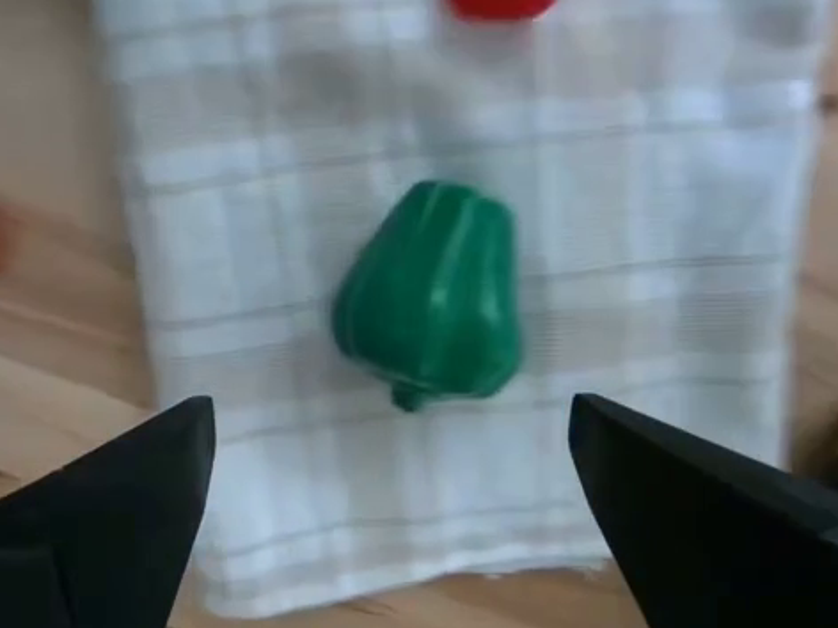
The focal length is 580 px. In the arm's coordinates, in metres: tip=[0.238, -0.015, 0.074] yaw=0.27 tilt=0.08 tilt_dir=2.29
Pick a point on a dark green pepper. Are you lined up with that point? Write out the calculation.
Dark green pepper: pixel (426, 316)
Where the gripper would land: (391, 350)
Gap right in the image: about 0.008 m
Gap up in the image: about 0.009 m
Image right, in the arm's axes = (cos(yaw), sin(yaw)) = (cos(0.27), sin(0.27)) = (0.964, 0.267)
Image up, in the arm's axes = (-sin(yaw), cos(yaw)) = (-0.267, 0.964)
Move = gap right * image right + gap up * image up = 0.008 * (0.964, 0.267) + 0.009 * (-0.267, 0.964) = (0.005, 0.011) m
Goal = tip + move = (0.238, -0.015) + (0.005, 0.011) = (0.243, -0.004) m
Length of the move = sqrt(0.005^2 + 0.011^2) = 0.012 m
Lined up (within 0.02 m)? 0.012 < 0.02, so yes
